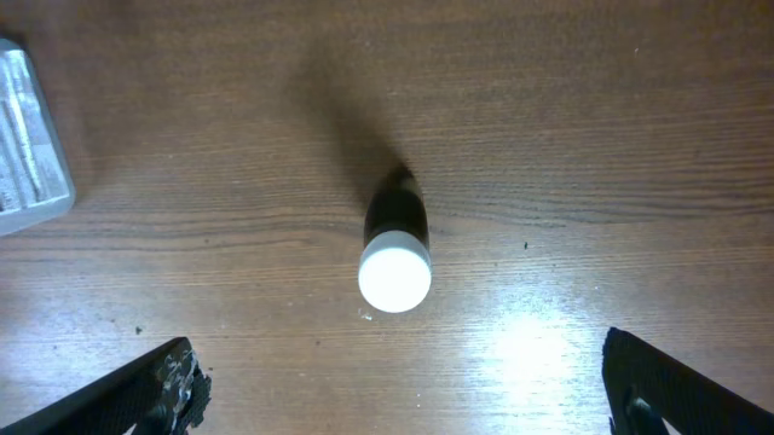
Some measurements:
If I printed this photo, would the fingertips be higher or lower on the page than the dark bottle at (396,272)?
Lower.
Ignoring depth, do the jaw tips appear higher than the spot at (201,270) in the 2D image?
No.
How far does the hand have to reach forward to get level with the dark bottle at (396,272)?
58 mm.
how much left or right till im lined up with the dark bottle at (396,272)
Right 5 mm.
